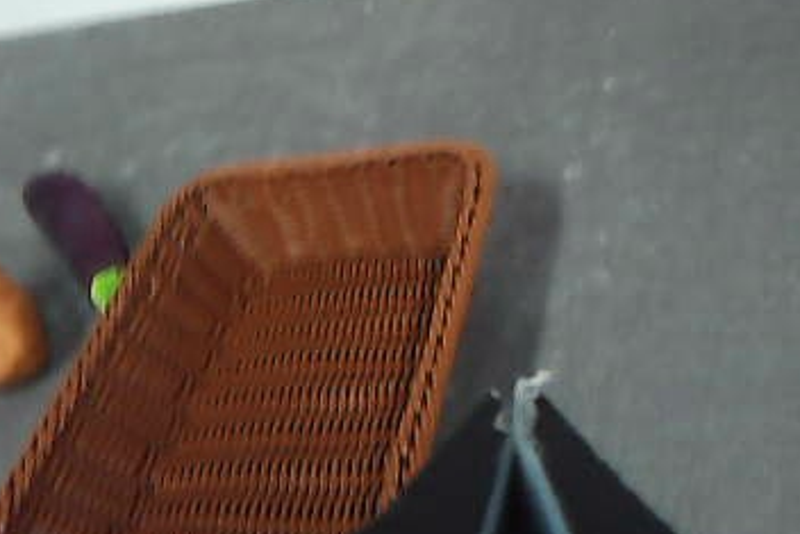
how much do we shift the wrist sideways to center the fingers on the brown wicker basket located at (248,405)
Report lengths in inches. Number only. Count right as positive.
-5.5

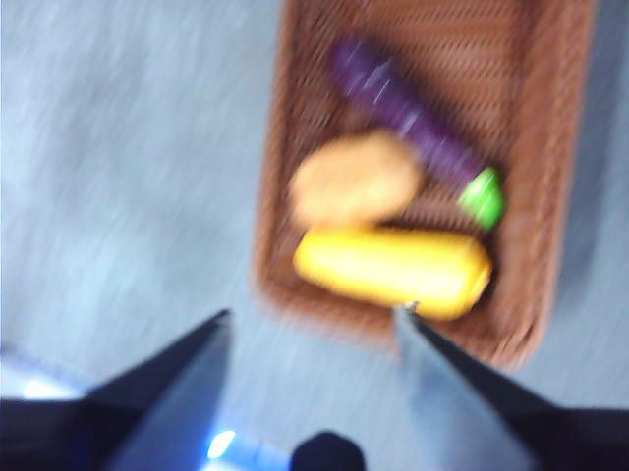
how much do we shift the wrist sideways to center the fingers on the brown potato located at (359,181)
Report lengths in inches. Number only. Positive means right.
0.9

